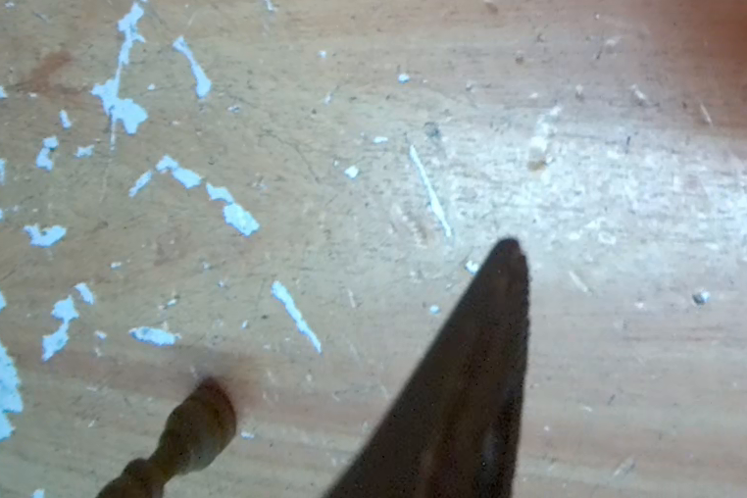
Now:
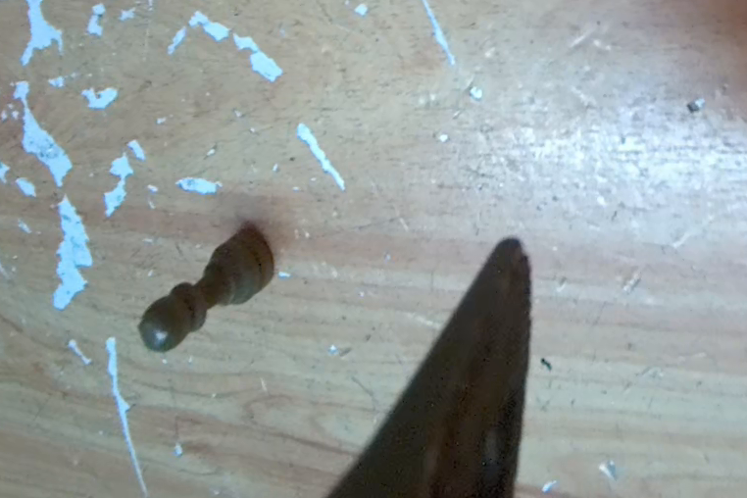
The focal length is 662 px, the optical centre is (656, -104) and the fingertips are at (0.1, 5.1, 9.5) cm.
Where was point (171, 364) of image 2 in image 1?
out of view
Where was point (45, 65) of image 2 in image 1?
out of view
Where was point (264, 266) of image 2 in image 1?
[225, 425]
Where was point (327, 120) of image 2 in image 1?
[307, 280]
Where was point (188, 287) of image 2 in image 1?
[144, 462]
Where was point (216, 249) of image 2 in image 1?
[173, 410]
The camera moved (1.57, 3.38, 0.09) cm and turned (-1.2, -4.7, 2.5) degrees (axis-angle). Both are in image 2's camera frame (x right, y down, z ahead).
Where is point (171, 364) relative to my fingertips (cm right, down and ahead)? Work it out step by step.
Match in image 1: out of view, so can't triangulate
Depth by eye ≈ 19.8 cm
Right of the camera ≈ -14.6 cm
Down from the camera ≈ 13.1 cm
Offset = (right, down, depth) - fingertips = (-14.6, 13.1, 19.8) - (0.1, 5.1, 9.5) = (-14.7, 8.0, 10.3) cm
Would the fingertips close on that exact spot? no
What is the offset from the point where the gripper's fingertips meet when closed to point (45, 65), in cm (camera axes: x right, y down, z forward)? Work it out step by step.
Match in image 1: out of view, so can't triangulate
Depth by eye ≈ 19.9 cm
Right of the camera ≈ -18.4 cm
Down from the camera ≈ 4.8 cm
Offset = (right, down, depth) - fingertips = (-18.4, 4.8, 19.9) - (0.1, 5.1, 9.5) = (-18.5, -0.3, 10.4) cm
Would the fingertips close on that exact spot? no
